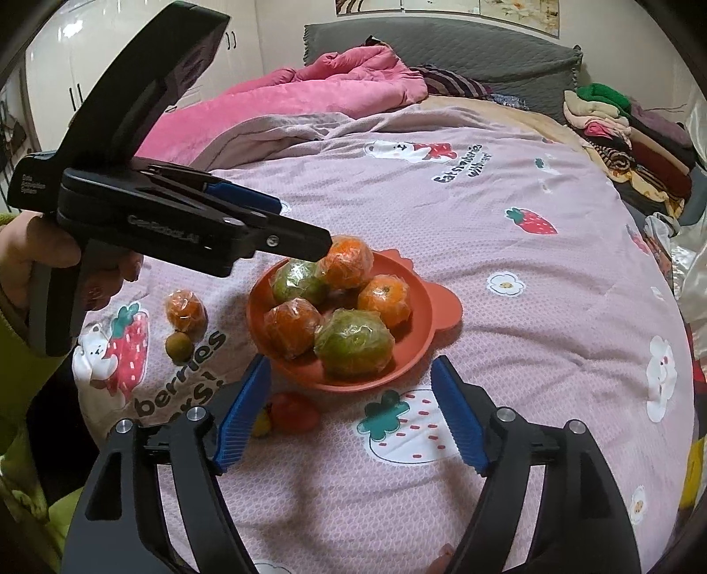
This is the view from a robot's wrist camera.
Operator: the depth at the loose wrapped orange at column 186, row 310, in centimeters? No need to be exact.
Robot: 21
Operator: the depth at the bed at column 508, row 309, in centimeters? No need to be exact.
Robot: 19
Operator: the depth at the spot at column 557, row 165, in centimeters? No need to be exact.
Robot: 44
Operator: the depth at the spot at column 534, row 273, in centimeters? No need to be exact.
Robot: 22
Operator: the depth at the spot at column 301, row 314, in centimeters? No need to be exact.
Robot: 18
